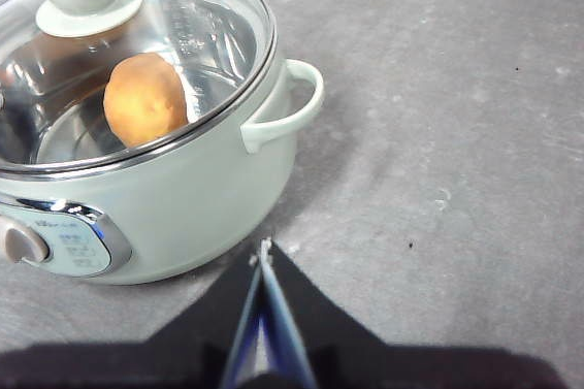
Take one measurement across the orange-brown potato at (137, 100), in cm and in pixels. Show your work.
Real span ≈ 6.3 cm
Edges: (104, 114), (181, 83)
Span in pixels = √((181 − 104)² + (114 − 83)²) = 83 px
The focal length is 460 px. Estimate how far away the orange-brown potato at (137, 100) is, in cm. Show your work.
Depth = focal length × real span / span in pixels = 460 × 6.3 / 83 = 34.9 cm
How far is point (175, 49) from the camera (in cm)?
41.2
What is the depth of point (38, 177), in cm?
25.3
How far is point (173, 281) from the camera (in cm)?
35.4
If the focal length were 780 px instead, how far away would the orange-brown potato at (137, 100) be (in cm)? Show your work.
Depth = focal length × real span / span in pixels = 780 × 6.3 / 83 = 59.2 cm
